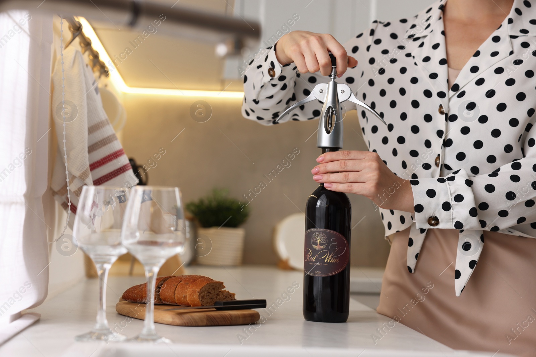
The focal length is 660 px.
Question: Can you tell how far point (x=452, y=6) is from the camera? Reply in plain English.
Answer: Point (x=452, y=6) sits about 1.430 meters away.

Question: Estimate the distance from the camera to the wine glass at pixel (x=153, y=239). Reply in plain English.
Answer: Roughly 0.891 meters.

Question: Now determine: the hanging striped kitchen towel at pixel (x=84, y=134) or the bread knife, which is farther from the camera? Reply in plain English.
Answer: The more distant is the hanging striped kitchen towel.

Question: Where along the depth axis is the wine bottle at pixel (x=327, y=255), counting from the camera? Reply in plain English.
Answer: Around 1.103 meters.

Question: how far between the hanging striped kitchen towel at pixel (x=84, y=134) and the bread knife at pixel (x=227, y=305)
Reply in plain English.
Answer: That's roughly 0.530 meters.

